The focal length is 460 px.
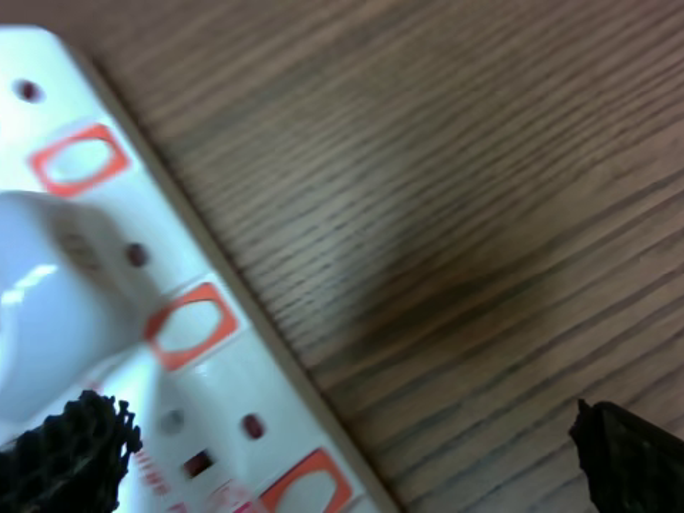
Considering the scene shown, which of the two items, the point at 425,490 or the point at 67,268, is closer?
the point at 67,268

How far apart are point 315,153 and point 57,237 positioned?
75mm

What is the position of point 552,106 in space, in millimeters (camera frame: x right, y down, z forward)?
(66, -47, 141)

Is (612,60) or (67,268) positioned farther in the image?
(612,60)

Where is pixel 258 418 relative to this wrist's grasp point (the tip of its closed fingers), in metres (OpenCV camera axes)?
(-0.026, 0.008, 0.029)

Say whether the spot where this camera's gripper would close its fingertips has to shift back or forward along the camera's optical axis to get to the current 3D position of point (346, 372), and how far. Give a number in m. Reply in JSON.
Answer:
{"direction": "forward", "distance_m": 0.049}

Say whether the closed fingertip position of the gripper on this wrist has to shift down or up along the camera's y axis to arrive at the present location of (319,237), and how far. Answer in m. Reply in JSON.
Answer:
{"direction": "up", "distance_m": 0.040}

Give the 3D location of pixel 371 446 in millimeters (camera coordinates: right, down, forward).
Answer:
(9, 59, 142)

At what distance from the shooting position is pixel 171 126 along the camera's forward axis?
0.151 meters

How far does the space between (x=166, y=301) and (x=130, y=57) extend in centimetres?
8.4

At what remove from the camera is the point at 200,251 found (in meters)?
0.131

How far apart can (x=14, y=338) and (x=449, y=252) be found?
0.362 ft

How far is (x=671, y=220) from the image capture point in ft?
0.448

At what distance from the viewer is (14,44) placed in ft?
0.425

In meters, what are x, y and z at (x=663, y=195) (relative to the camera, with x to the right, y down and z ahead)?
(0.099, -0.019, 0.137)

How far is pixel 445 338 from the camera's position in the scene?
0.141 metres

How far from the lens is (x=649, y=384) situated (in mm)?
136

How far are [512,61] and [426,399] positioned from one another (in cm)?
10.9

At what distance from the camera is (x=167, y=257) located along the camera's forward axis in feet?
0.420

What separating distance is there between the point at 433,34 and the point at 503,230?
0.066m

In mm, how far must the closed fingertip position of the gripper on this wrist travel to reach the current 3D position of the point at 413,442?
55

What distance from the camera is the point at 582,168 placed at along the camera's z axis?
0.457ft

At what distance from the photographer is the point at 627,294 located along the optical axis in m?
0.137

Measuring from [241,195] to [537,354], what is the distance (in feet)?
0.342

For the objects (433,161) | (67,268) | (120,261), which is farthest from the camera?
(433,161)

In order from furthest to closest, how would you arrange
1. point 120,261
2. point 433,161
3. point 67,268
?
point 433,161, point 120,261, point 67,268
